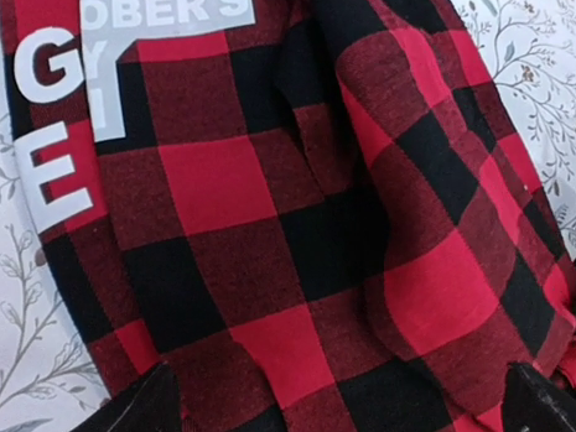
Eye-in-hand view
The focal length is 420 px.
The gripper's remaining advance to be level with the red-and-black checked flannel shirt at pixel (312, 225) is 82 millimeters.
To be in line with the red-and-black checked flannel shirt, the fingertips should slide 12 millimeters to the left.
